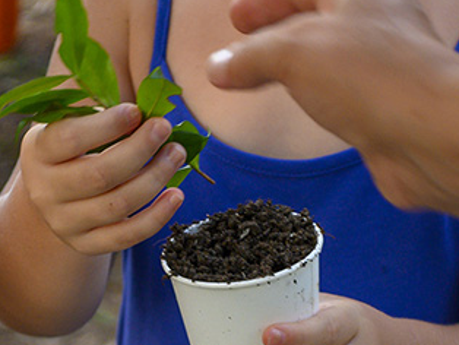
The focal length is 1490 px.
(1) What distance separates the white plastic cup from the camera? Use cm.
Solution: 73 centimeters.
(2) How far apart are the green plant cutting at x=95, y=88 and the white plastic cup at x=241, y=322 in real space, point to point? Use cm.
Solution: Around 13 centimeters, point to point.
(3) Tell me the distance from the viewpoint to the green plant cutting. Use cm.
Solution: I'd say 73 centimeters.
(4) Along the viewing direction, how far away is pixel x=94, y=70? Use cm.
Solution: Pixel x=94, y=70 sits about 72 centimeters away.
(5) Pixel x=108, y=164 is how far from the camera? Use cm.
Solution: Around 72 centimeters.
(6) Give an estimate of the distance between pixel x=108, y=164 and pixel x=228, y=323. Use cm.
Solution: Close to 10 centimeters.
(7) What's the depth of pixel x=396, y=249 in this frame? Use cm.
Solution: Around 82 centimeters.
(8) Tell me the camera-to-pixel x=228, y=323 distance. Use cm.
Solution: 73 centimeters, roughly.
